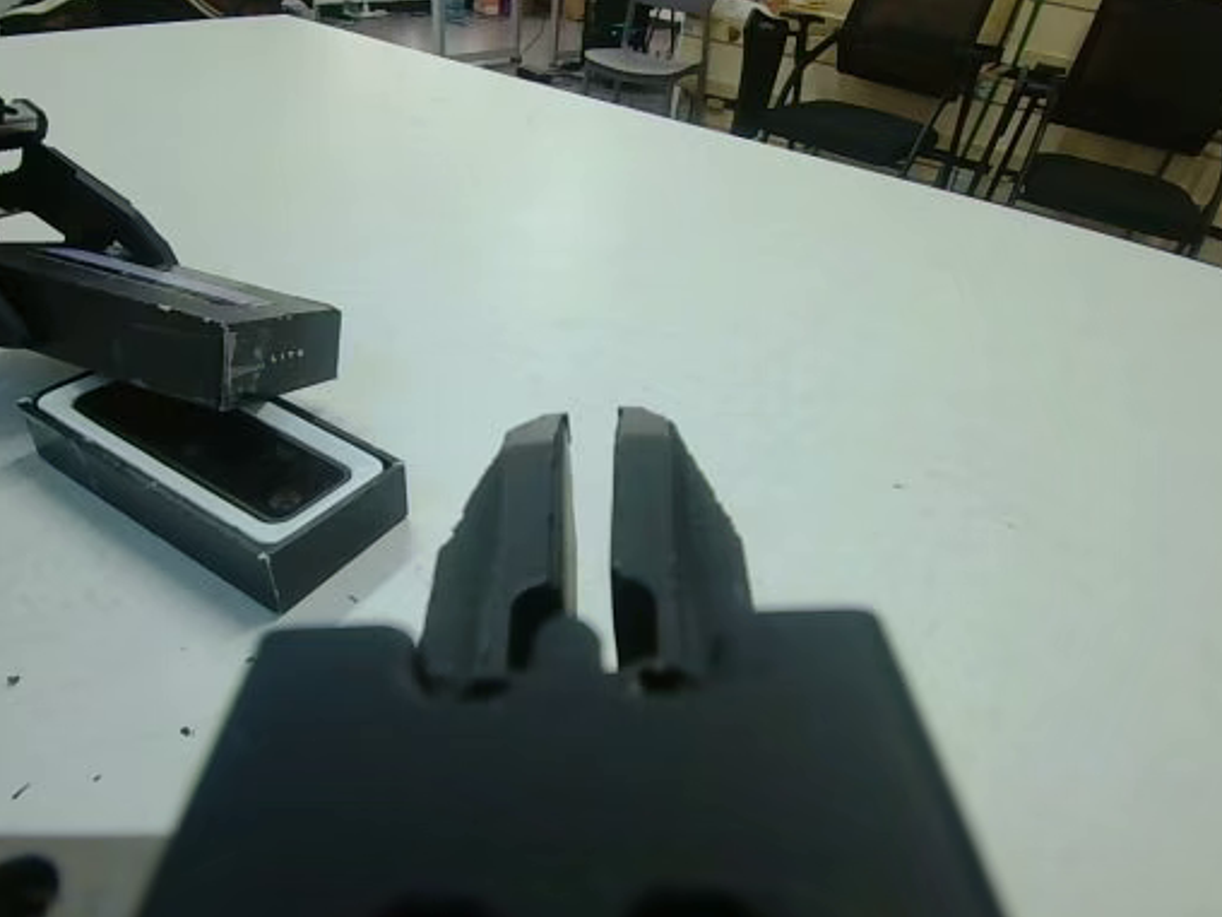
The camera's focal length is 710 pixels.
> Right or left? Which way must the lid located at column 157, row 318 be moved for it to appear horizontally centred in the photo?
right
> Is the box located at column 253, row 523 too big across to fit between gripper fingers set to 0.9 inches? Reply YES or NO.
YES
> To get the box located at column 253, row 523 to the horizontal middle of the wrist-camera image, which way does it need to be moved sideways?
right
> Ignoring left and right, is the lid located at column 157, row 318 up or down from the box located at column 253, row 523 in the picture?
up
